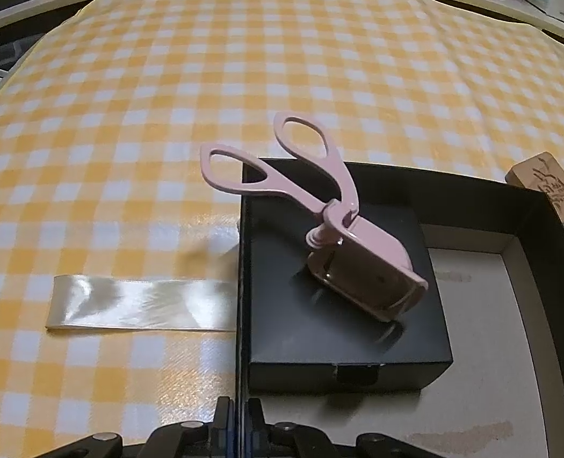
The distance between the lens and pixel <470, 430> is 7 in.
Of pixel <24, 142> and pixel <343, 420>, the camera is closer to pixel <343, 420>.
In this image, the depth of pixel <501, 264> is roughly 10 in.
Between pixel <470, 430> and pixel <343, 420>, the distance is 3 in.
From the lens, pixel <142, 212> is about 10 in away.
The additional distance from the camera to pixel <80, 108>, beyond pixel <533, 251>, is 3 in.
